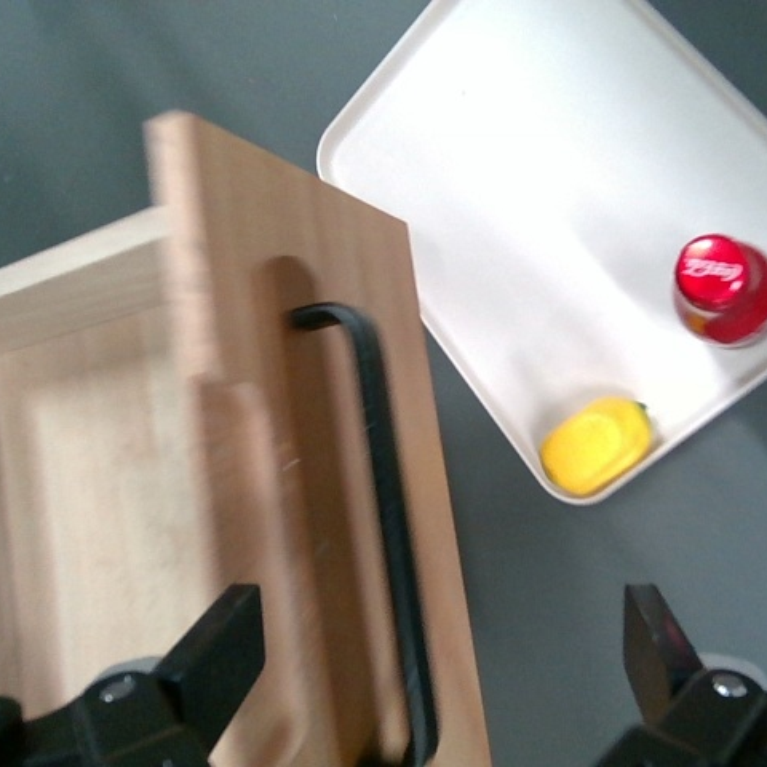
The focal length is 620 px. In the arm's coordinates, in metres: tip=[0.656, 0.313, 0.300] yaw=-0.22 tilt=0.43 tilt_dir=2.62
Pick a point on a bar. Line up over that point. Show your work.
Bar: at (385, 526)
Spot straight below the gripper: (636, 457)
Error right in the picture ≈ -0.023 m
Error up in the picture ≈ 0.012 m (measured in the arm's xy plane; from this camera angle, the point appears below the landing spot)
Picture right, in the arm's axes = (cos(yaw), sin(yaw)) = (cos(-0.22), sin(-0.22)) = (0.976, -0.218)
Picture up, in the arm's axes = (-sin(yaw), cos(yaw)) = (0.218, 0.976)
Move = error right · picture right + error up · picture up = -0.023 · (0.976, -0.218) + 0.012 · (0.218, 0.976) = (-0.020, 0.017) m
Target = tip + move = (0.656, 0.313) + (-0.020, 0.017) = (0.636, 0.330) m
Length of the move = √((-0.020)² + 0.017²) = 0.026 m
Lined up before moving (within 0.02 m)? 0.026 ≥ 0.02, so no
